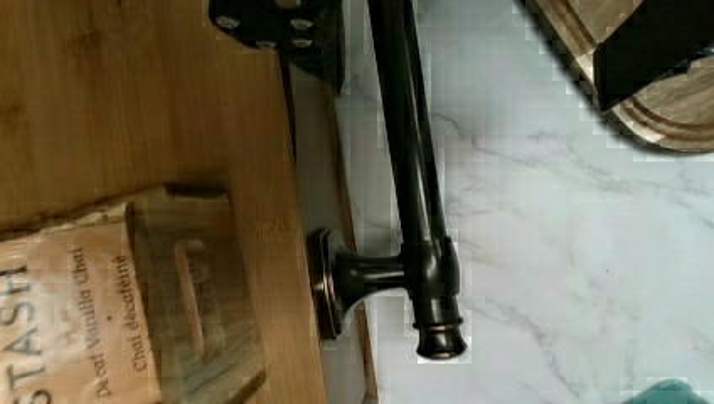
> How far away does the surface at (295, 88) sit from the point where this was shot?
23.3 centimetres
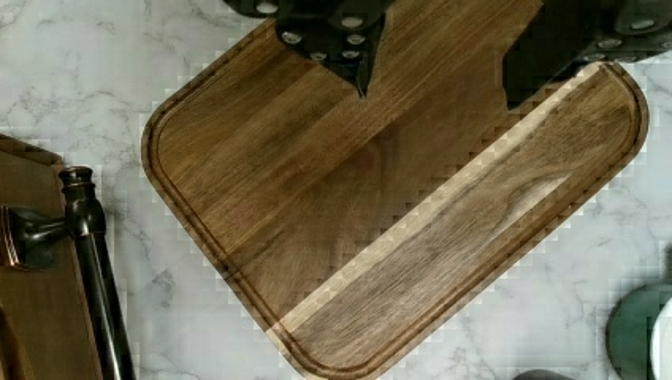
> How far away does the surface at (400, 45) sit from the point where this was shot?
44.4 centimetres
